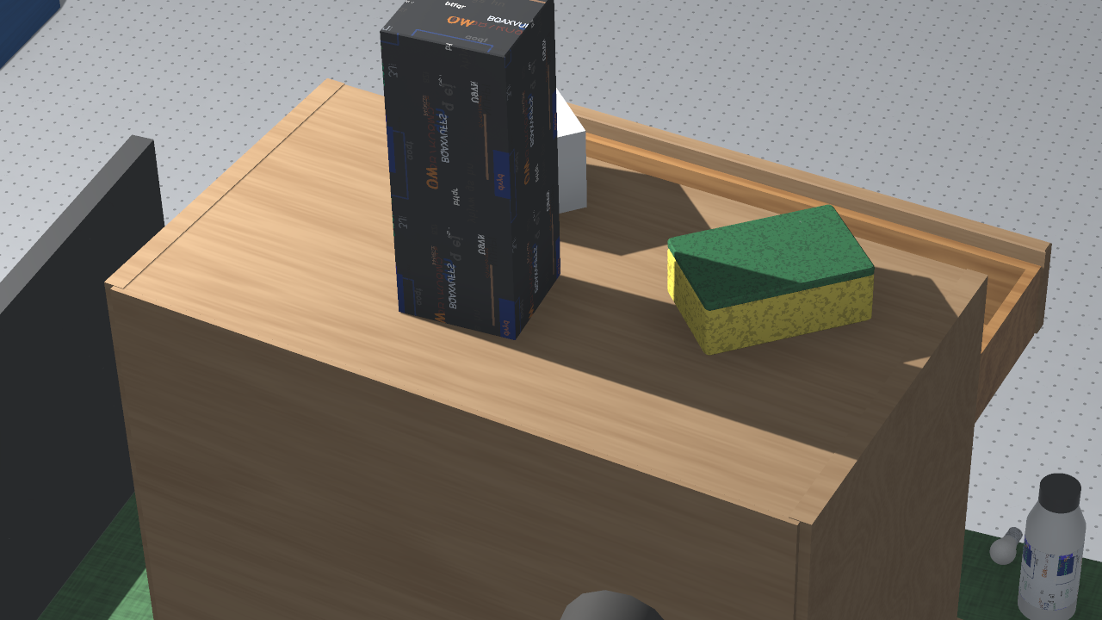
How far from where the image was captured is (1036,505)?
6.932 ft

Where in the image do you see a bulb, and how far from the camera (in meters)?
[1006,547], 2.195 meters

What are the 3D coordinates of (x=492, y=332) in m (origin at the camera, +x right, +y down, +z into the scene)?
(-0.034, 0.014, 1.708)

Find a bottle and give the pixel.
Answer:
(1053,551)

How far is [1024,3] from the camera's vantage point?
4.080 metres

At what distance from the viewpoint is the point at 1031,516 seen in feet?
6.943

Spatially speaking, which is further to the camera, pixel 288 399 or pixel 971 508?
pixel 971 508

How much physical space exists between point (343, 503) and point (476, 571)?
0.094m

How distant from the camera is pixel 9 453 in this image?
222.0 cm

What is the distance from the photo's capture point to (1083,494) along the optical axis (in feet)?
10.683

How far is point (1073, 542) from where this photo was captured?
2.107m

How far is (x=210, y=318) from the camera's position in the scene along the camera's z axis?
5.673ft

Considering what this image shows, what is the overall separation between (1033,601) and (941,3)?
205.1 cm

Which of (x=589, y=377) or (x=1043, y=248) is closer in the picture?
(x=589, y=377)

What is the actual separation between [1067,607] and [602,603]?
695 mm

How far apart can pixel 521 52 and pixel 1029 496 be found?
1.779 meters

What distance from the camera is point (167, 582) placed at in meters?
1.896

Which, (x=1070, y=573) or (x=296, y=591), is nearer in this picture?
(x=296, y=591)

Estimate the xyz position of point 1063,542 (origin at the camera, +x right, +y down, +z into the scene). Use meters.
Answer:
(0.375, 0.170, 2.104)
